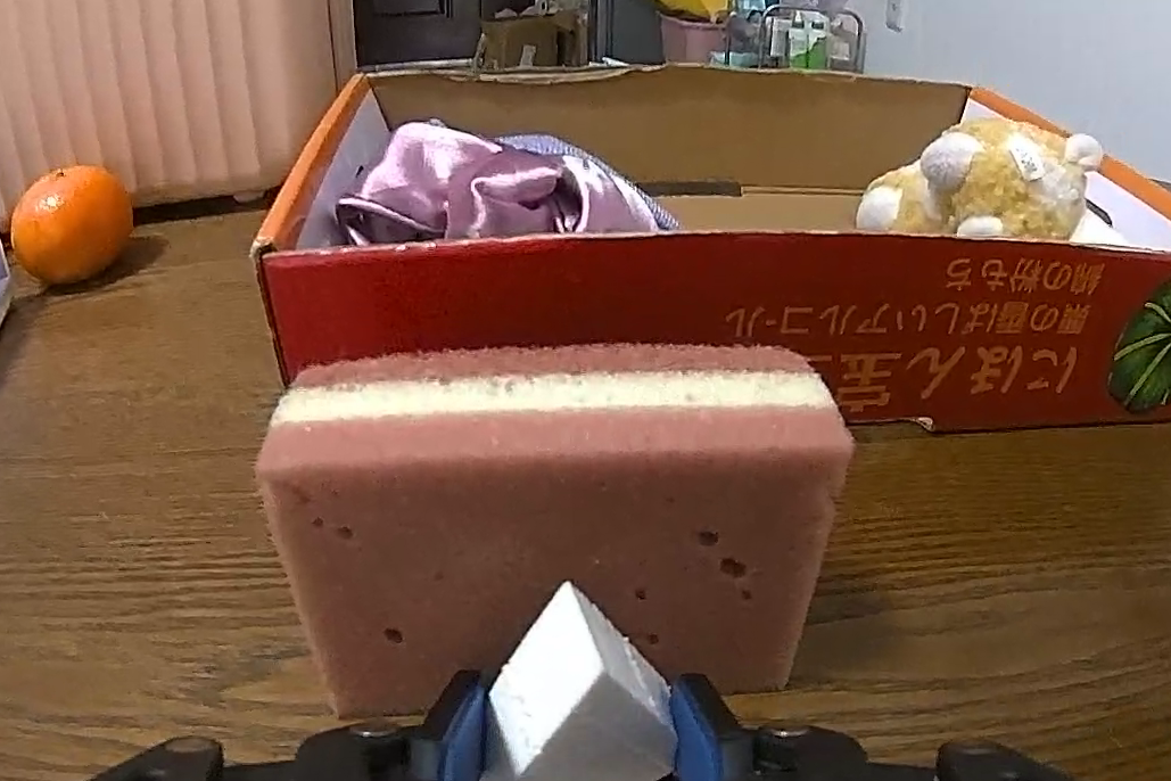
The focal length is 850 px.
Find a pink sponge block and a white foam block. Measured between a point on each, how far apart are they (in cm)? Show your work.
Pink sponge block: pixel (433, 495), depth ≈ 13.5 cm
White foam block: pixel (578, 710), depth ≈ 12.5 cm
Gap in the image plane ≈ 4.0 cm
Depth gap = 13.5 − 12.5 = 1.0 cm
Total distance = √(gap in the image plane² + depth gap²) = √(4.0² + 1.0²) = 4.1 cm
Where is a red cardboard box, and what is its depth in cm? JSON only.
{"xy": [939, 330], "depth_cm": 22.5}
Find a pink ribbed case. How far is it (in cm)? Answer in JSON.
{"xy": [41, 7], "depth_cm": 31.6}
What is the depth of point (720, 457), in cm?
13.6
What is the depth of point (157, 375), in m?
0.283
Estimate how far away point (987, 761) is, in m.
0.090
